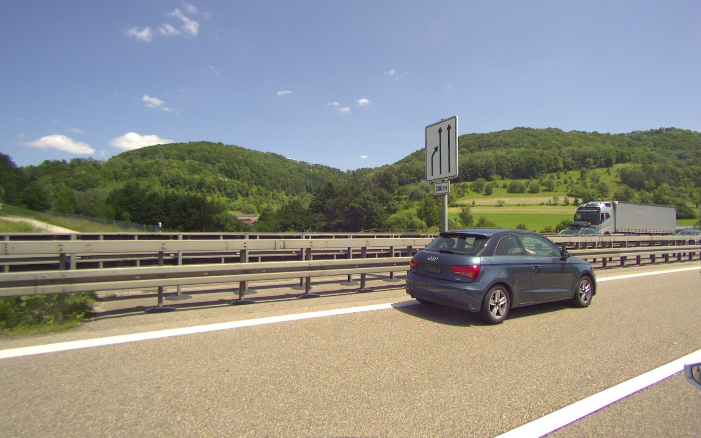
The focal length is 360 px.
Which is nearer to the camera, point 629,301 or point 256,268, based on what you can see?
point 256,268

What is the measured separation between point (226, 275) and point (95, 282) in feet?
6.03

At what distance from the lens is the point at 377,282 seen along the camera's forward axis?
897 centimetres

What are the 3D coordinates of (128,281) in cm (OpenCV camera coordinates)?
(-341, 88, 546)

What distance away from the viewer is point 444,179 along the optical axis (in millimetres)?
9919

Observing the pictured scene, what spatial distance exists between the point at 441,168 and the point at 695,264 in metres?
11.6

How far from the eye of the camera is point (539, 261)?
5894 mm

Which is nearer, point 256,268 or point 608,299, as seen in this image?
point 256,268

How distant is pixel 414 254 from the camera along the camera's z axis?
5.59 m

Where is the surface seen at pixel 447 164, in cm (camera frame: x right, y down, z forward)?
(256, -150, 982)

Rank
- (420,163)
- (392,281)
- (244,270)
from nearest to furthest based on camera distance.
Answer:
(392,281)
(244,270)
(420,163)

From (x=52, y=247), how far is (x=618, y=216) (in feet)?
146

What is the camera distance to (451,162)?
9.71 metres

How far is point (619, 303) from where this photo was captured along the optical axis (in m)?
6.77

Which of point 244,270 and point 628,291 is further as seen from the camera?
point 628,291

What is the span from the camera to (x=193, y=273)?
597 cm

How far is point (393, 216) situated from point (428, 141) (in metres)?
68.5

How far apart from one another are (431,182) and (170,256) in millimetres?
6917

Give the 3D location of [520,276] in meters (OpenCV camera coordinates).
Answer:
(2.65, 0.83, 5.70)

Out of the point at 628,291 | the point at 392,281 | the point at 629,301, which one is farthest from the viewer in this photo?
the point at 628,291

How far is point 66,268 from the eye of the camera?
6230 mm

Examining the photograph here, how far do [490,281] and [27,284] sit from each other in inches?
257

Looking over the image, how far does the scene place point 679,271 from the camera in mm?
11625
